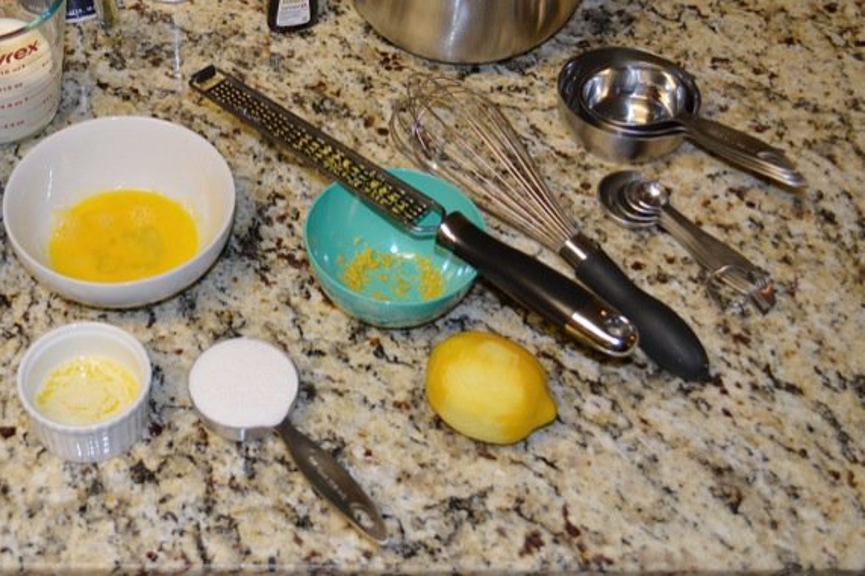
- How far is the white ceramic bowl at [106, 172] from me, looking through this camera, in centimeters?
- Approx. 110.6 cm
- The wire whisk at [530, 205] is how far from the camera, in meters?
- Approx. 1.086 m
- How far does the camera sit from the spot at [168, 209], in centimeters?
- Approx. 109.0 cm
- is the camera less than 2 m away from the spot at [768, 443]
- Yes
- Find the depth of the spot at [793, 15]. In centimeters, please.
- Approx. 124.6 cm
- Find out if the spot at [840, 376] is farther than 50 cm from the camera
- Yes
